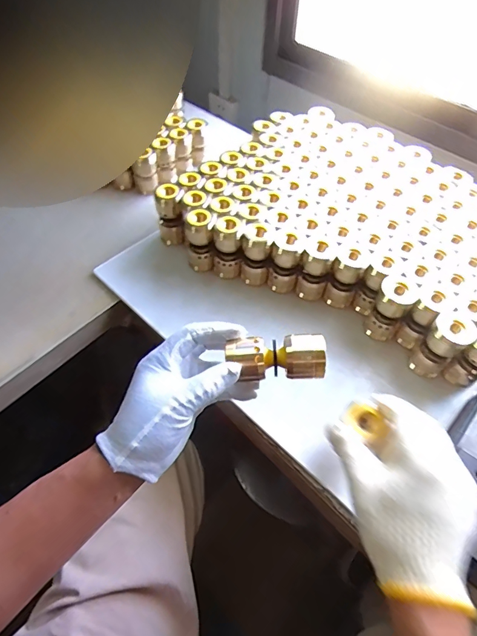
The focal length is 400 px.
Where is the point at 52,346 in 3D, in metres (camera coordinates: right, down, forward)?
(-0.246, 0.038, 0.533)

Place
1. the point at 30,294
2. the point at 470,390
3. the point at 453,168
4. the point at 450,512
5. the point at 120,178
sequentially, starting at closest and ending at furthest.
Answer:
the point at 450,512, the point at 470,390, the point at 30,294, the point at 453,168, the point at 120,178

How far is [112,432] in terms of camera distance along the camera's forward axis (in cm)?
33.7

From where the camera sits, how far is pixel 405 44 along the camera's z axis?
0.874 meters

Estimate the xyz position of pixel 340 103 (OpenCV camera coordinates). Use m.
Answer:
(0.229, -0.481, 0.903)

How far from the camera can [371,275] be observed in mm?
532

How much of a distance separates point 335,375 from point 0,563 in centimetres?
39.6

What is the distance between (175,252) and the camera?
63.1 cm

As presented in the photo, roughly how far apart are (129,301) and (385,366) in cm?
36.4

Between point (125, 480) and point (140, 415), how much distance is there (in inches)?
2.25

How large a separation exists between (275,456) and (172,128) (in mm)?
589

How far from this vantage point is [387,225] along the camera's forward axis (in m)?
0.553

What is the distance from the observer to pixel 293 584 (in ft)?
3.243

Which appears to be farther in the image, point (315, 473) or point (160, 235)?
point (160, 235)

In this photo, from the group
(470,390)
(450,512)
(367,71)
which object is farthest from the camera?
(367,71)

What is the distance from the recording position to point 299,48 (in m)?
0.828

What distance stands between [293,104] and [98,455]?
87.5 centimetres

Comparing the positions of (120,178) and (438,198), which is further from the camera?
(120,178)

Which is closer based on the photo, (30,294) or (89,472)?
(89,472)

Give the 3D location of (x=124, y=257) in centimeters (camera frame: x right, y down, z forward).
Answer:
(-17.5, -9.3, 61.8)

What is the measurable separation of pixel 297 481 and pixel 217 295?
11.10 inches

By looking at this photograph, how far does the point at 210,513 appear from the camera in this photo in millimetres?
1096

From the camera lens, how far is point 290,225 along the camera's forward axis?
1.806 feet
